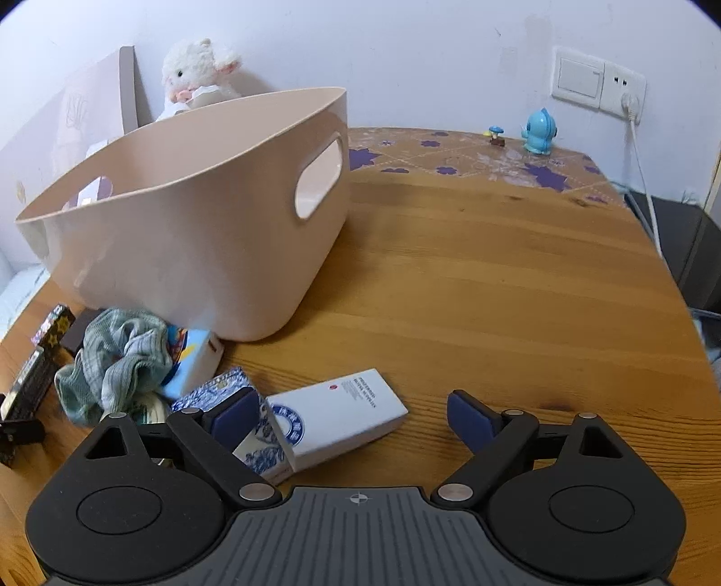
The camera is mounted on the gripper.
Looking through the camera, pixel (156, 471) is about 0.057 meters away.
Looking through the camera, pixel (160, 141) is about 0.306 meters away.
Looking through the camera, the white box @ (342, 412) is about 0.150 meters away.
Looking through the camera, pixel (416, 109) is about 0.474 meters away.
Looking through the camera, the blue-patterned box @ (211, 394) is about 0.162 meters away.
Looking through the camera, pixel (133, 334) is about 0.171 meters away.
